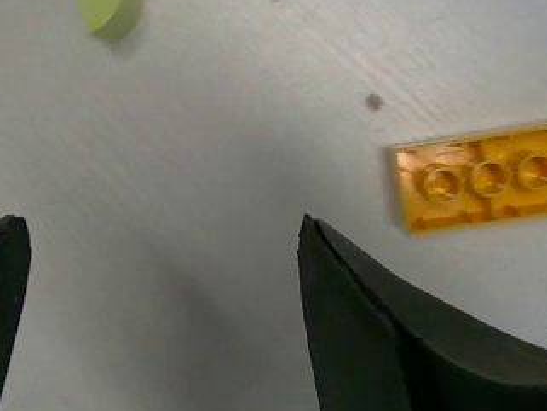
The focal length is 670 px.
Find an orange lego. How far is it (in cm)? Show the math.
Position in the image: (522, 173)
Edges: (486, 134), (498, 220)
Apparent size = √((498 - 486)² + (220 - 134)²) = 87 px
True size ≈ 3.1 cm
Distance from the camera = focal length × true size / apparent size = 670 × 3.1 / 87 = 23.9 cm
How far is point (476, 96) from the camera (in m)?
0.253
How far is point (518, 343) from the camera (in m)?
0.082
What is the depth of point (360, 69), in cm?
25.9
